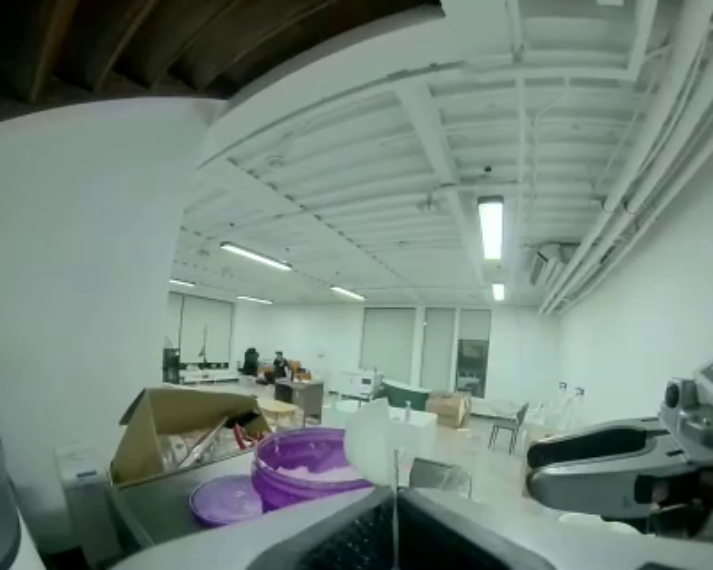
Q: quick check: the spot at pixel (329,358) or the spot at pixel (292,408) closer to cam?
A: The spot at pixel (292,408) is closest.
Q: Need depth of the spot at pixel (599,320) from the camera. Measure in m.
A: 2.47 meters, roughly.
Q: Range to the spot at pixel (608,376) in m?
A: It's 1.97 meters away.
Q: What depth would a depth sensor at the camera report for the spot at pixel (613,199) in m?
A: 1.32 meters.
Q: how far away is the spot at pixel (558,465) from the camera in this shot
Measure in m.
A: I'd say 0.12 meters.
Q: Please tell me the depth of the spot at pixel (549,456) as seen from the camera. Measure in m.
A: It's 0.15 meters away.
